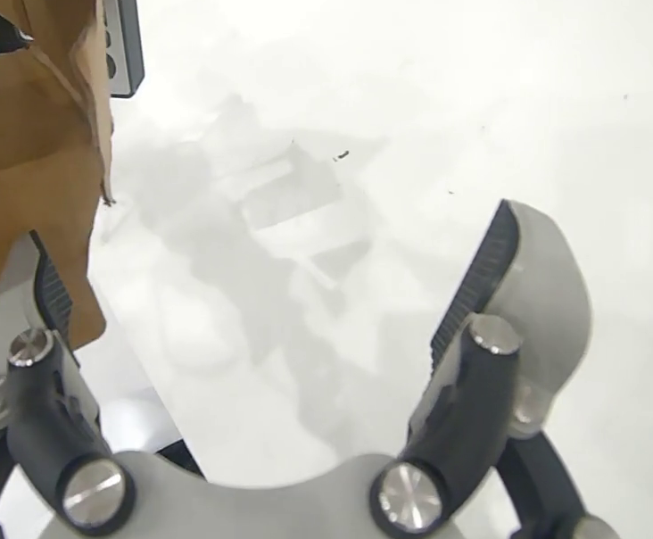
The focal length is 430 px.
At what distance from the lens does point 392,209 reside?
0.934 feet

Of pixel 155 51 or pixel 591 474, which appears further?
pixel 155 51

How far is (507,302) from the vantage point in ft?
0.293

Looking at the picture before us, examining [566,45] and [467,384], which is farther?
[566,45]

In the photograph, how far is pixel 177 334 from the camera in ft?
0.995

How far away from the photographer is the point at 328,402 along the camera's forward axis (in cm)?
26.5

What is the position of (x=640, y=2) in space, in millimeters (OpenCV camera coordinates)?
(201, -169, 276)

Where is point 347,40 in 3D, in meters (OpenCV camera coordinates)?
(0.023, -0.183, 0.331)

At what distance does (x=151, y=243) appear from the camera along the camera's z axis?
33.1cm

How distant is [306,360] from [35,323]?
203 mm

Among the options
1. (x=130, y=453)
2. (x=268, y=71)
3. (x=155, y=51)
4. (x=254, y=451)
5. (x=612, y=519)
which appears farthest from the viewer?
(x=155, y=51)

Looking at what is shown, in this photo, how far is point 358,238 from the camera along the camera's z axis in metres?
0.285

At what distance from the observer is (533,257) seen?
3.57 inches

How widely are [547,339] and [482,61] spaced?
0.269 metres

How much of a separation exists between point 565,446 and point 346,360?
4.27 inches

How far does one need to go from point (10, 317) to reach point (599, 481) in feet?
0.823

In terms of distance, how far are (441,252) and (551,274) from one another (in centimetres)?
18.2

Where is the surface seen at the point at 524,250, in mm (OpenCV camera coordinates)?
(39, -4, 91)

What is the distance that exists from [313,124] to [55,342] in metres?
0.273

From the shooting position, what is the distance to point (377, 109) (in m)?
0.307

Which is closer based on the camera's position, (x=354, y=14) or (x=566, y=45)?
(x=566, y=45)

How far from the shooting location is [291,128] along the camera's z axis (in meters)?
0.323

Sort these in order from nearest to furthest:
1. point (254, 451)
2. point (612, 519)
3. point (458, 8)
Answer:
1. point (612, 519)
2. point (254, 451)
3. point (458, 8)
